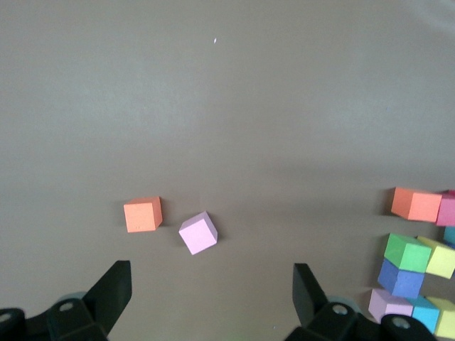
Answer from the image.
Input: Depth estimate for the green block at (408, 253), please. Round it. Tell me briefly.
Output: Approximately 60 cm.
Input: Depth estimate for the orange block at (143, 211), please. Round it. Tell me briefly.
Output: Approximately 57 cm.
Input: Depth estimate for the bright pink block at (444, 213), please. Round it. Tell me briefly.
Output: Approximately 58 cm.
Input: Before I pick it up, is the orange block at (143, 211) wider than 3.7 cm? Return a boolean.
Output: True
